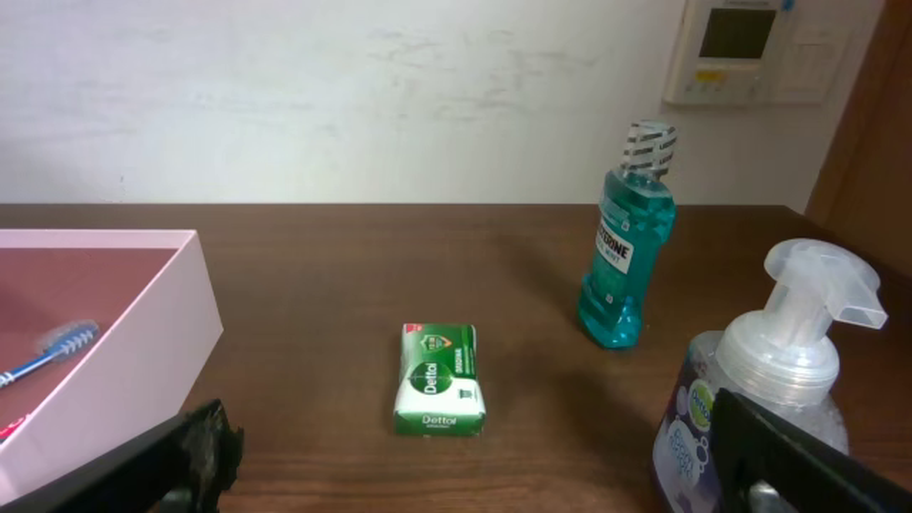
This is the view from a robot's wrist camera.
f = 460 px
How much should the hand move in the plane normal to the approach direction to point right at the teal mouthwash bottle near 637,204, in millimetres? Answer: right: 130 millimetres; down: 32 millimetres
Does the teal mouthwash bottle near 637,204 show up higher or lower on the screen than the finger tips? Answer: higher
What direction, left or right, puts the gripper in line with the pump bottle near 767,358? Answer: right
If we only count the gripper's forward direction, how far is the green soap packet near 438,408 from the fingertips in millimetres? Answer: 148 millimetres
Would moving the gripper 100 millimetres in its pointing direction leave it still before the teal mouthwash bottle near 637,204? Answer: yes
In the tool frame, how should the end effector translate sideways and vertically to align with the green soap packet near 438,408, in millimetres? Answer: left: 9 millimetres; down: 133 millimetres
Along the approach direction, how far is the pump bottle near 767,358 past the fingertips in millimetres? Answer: 87 millimetres
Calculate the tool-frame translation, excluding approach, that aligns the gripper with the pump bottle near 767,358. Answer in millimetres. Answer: right: 132 millimetres; down: 49 millimetres
